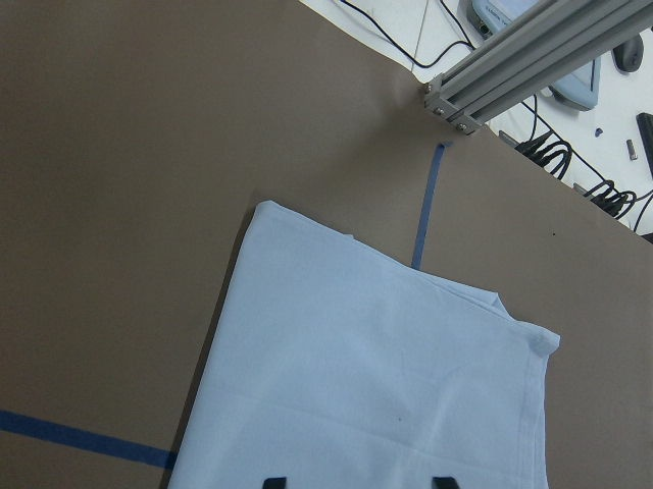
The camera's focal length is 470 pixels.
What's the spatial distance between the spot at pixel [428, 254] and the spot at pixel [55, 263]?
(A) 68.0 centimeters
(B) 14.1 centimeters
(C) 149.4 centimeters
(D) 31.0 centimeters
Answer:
(D)
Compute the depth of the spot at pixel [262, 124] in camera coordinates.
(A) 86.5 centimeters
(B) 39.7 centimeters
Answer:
(B)
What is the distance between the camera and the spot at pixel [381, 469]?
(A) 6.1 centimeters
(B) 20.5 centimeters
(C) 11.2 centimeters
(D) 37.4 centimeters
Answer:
(D)
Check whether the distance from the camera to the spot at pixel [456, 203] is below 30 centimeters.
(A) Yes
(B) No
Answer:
(B)
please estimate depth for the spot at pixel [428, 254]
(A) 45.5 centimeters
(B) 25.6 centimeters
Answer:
(A)
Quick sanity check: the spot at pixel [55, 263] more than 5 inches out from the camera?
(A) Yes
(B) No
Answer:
(A)
